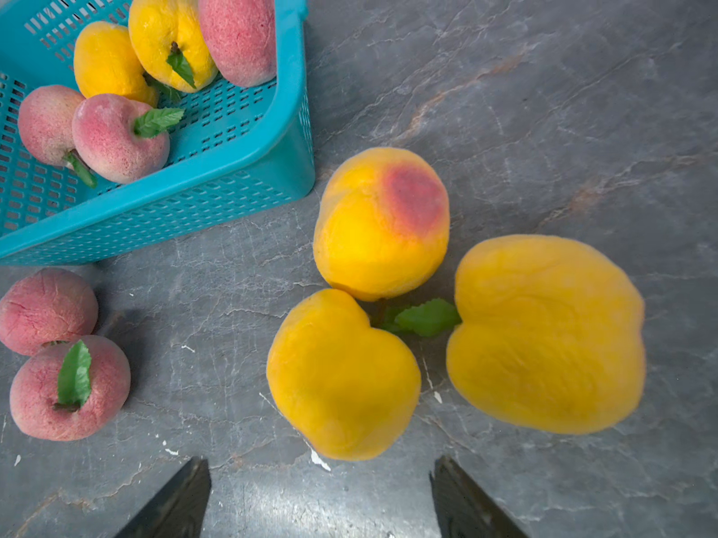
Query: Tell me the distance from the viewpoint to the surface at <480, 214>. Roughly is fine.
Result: 8 inches.
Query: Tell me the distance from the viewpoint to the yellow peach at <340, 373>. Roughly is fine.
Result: 5 inches.
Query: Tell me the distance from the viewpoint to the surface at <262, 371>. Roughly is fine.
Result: 8 inches.
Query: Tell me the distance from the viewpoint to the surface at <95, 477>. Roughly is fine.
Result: 9 inches.
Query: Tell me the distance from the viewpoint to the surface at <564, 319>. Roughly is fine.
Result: 5 inches.
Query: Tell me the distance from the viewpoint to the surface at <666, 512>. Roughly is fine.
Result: 6 inches.
